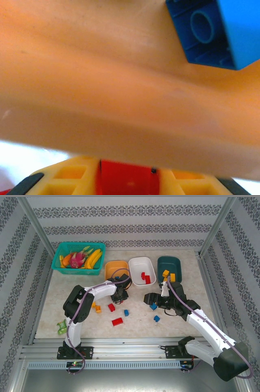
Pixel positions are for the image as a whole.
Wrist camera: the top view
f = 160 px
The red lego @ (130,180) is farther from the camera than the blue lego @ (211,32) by 2.3 centimetres.
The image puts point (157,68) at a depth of 8.1 centimetres.
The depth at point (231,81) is 8.8 centimetres.
